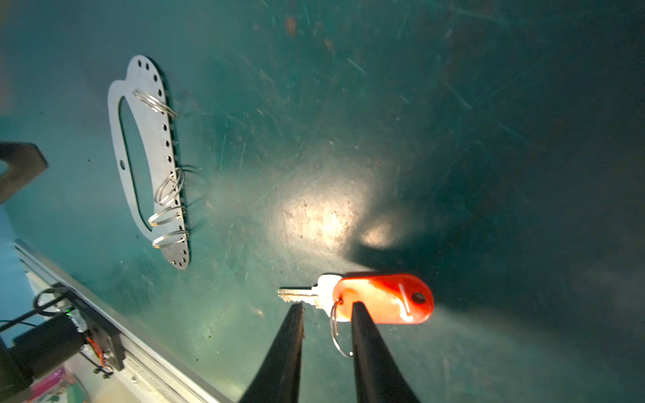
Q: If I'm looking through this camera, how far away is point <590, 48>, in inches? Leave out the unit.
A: 2.4
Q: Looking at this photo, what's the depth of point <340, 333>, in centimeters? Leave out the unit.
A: 12.9
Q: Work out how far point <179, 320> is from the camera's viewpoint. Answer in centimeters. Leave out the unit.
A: 21.8
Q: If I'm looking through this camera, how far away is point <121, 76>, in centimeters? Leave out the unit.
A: 16.2
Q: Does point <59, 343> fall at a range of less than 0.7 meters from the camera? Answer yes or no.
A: Yes
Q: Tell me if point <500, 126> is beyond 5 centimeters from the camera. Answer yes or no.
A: Yes
